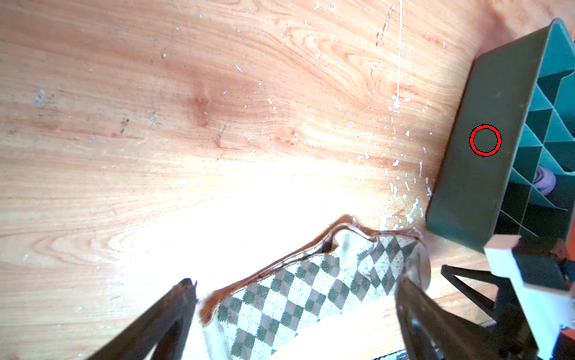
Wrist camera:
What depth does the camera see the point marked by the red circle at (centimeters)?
27.7

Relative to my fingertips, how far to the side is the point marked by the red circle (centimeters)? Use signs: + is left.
-27.1

